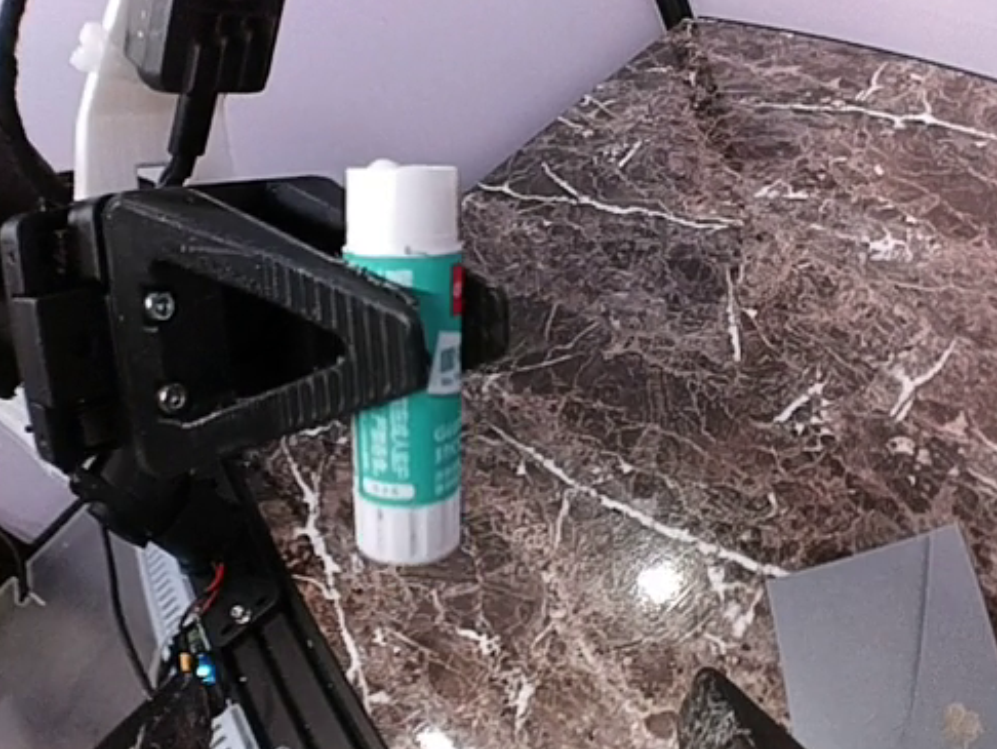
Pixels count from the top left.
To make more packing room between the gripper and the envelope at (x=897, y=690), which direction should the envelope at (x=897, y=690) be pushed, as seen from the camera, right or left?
right
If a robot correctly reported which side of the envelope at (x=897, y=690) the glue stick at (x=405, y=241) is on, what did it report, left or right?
left
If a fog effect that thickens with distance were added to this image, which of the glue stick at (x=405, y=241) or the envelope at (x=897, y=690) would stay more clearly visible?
the glue stick
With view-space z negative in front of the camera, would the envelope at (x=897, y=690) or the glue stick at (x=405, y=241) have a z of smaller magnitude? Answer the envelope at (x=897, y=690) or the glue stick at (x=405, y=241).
the glue stick
